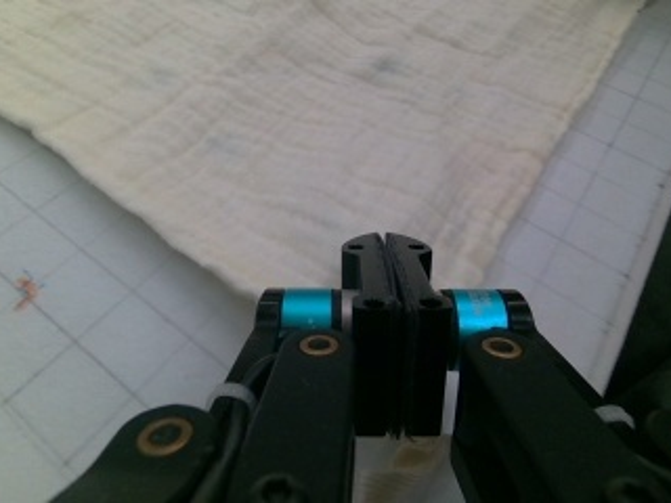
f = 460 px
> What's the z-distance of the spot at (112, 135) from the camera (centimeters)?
16.8 cm
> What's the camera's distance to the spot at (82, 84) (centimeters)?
18.4 cm
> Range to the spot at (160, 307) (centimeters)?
12.8 cm
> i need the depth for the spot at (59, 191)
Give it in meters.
0.151 m
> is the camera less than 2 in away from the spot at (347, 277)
No
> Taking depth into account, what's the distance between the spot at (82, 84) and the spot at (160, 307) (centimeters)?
11.4 cm
